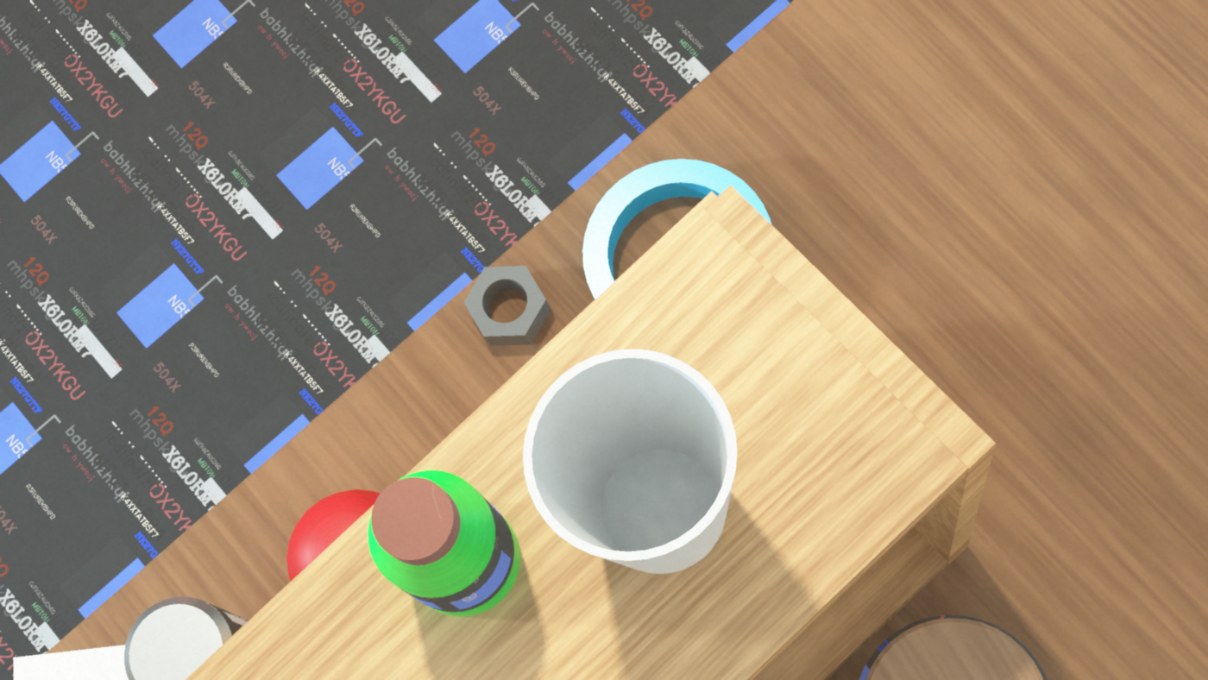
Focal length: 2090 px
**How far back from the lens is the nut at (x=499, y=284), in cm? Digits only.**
112.4

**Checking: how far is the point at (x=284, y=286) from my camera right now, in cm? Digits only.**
216.9

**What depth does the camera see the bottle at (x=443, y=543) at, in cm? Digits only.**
74.1

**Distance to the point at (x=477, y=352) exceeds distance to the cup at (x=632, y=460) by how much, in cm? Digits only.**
29.6

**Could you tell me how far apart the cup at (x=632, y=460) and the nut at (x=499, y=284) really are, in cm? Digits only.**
30.8

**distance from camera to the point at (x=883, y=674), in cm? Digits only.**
92.4

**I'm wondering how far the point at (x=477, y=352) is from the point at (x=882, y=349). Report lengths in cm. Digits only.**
34.4

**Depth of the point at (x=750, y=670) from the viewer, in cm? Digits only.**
81.1

